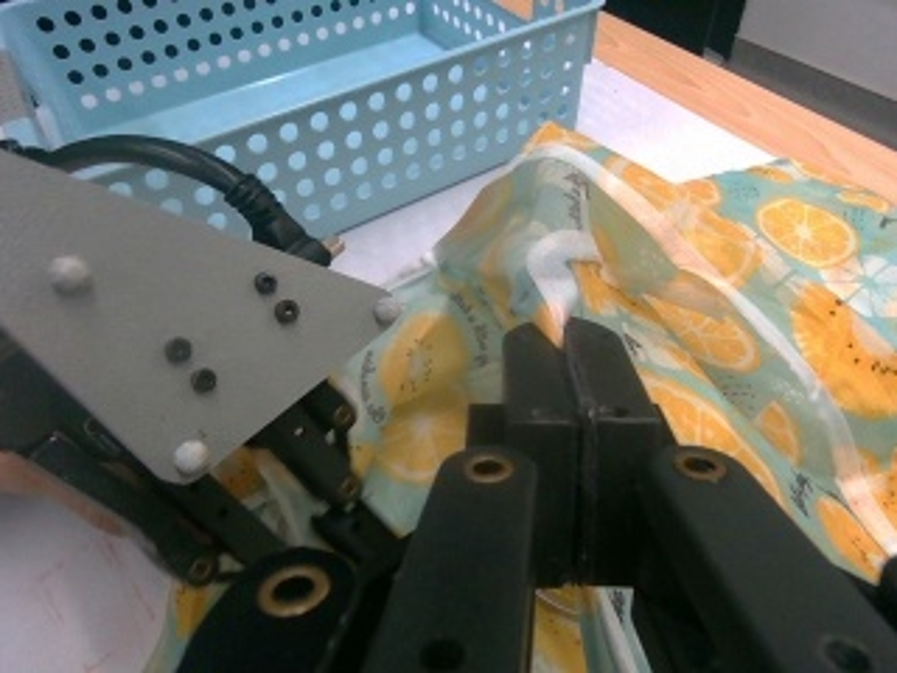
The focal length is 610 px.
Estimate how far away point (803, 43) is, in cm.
157.2
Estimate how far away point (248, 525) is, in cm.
16.3
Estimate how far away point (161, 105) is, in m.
0.419
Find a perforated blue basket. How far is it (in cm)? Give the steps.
Position in the image: (363, 99)
Opposite edges: (1, 117), (573, 117)
Size in the image = 573 - 1 = 572 px
True size ≈ 29.0 cm
Distance = focal length * true size / size in the image = 610 * 29.0 / 572 = 30.9 cm
